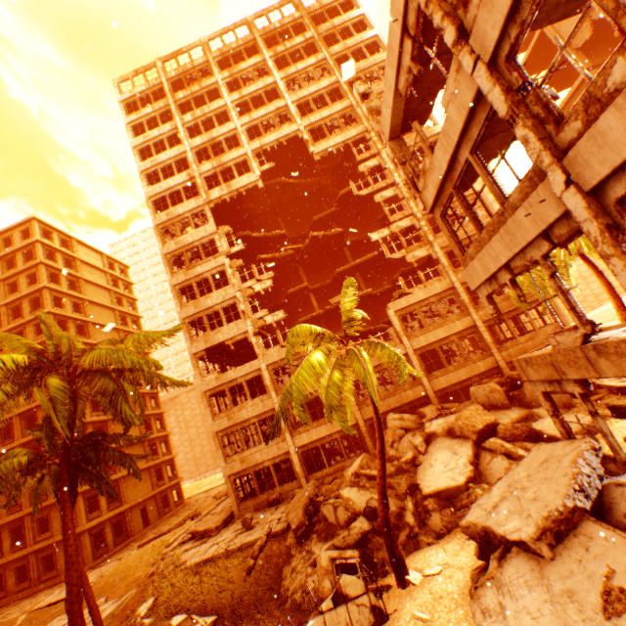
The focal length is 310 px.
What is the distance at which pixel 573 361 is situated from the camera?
675 centimetres

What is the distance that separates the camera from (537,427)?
12742mm

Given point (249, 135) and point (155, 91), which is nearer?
point (249, 135)

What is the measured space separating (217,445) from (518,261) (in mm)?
21473

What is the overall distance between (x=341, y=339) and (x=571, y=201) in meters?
7.94

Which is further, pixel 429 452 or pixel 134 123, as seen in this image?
pixel 134 123

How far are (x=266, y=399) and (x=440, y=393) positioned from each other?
39.2 feet

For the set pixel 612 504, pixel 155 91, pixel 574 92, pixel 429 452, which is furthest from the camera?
pixel 155 91

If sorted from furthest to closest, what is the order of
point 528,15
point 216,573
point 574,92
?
point 574,92 > point 216,573 > point 528,15

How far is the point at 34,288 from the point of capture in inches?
1320

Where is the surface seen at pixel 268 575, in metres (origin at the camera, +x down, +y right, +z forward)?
(10.72, -1.82, 12.78)

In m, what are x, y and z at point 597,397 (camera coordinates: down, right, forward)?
(3.98, 13.38, 14.73)

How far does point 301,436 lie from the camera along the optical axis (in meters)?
21.4

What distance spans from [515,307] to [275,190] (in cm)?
2202

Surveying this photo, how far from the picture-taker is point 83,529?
1061 inches

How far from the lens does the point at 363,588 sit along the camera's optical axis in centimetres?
739

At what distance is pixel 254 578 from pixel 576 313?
14742 millimetres

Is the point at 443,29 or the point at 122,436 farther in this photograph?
the point at 122,436

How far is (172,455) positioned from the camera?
137 feet

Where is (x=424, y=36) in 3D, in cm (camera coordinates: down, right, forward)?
(-738, 296, 836)

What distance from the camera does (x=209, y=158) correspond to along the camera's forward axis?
1203 inches

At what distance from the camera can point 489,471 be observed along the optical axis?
485 inches

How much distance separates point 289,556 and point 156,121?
37643 millimetres
